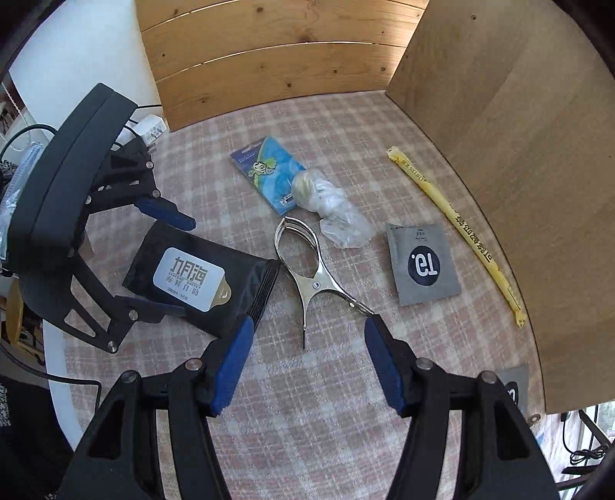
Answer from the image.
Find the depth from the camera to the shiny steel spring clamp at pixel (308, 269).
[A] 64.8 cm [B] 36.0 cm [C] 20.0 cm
C
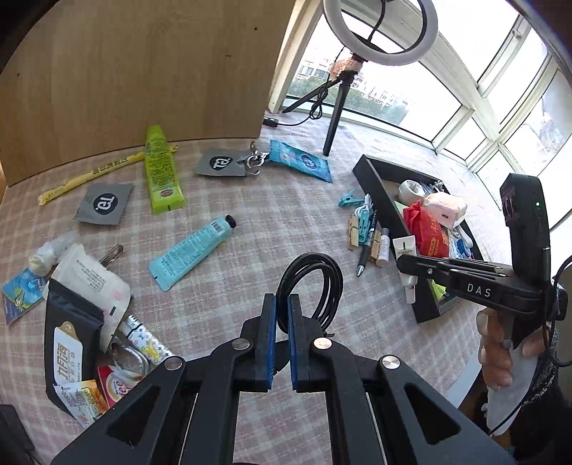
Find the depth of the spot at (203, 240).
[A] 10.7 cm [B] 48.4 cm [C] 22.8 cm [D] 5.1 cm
C
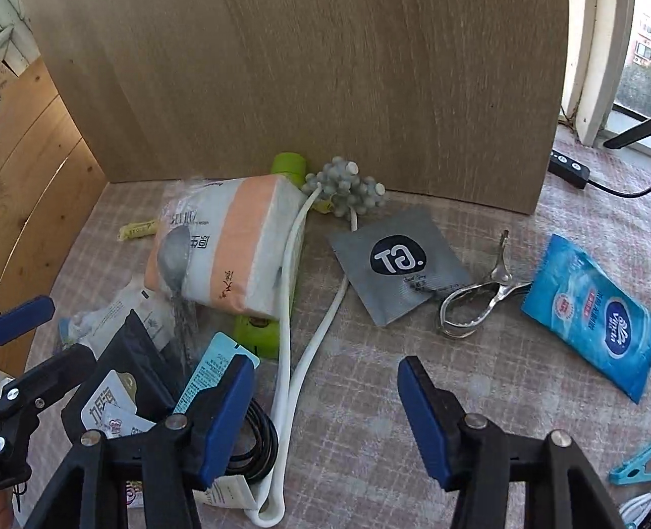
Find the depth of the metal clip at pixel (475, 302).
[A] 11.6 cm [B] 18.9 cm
B
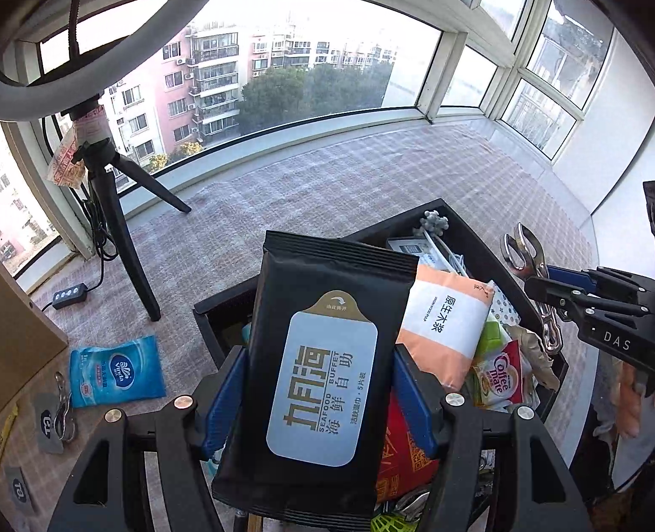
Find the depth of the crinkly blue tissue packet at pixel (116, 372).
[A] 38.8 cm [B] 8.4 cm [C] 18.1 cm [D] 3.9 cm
C
